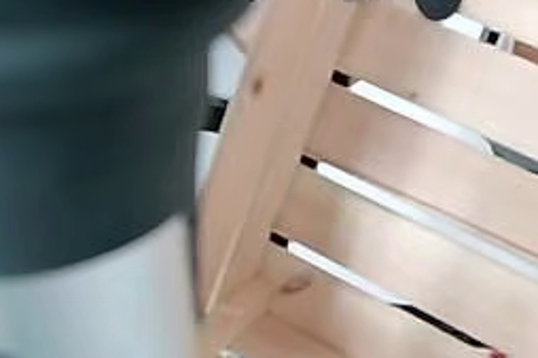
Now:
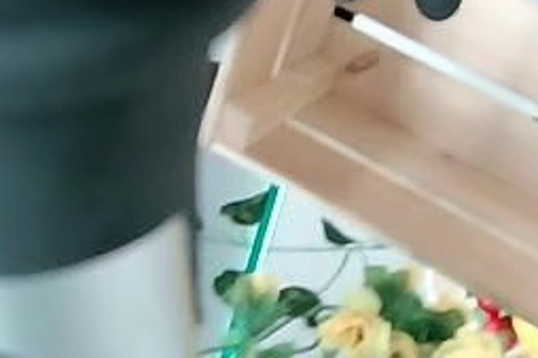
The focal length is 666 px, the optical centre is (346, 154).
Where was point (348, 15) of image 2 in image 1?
[283, 242]
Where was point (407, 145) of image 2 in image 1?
out of view
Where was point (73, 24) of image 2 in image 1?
on the gripper
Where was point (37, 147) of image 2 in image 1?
on the gripper
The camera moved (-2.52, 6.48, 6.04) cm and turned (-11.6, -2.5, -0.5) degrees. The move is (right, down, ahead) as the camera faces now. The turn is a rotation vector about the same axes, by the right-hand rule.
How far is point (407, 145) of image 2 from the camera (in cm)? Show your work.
In image 1: out of view, so can't triangulate
Estimated depth ≈ 47.0 cm
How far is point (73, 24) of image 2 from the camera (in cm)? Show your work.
In image 1: it moves with the camera, so can't triangulate
Estimated depth ≈ 5.4 cm
